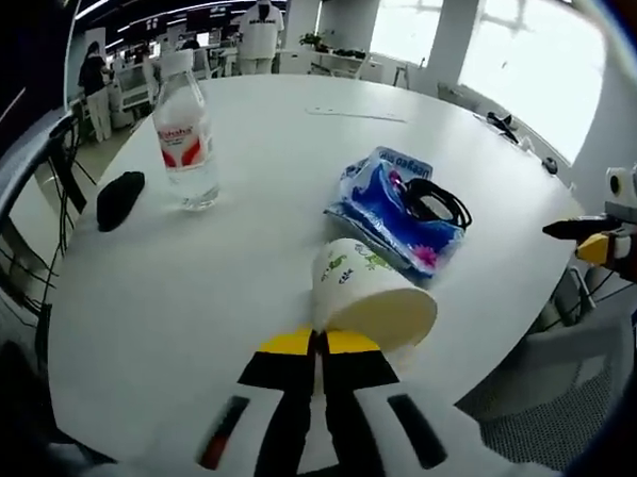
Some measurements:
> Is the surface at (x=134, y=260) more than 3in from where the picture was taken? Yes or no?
yes
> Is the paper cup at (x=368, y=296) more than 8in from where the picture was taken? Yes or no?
no
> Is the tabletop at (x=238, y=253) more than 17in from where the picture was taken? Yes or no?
no
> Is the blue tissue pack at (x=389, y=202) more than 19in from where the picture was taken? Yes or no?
no
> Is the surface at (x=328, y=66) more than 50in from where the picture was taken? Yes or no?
yes
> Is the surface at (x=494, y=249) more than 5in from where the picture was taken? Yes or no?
yes
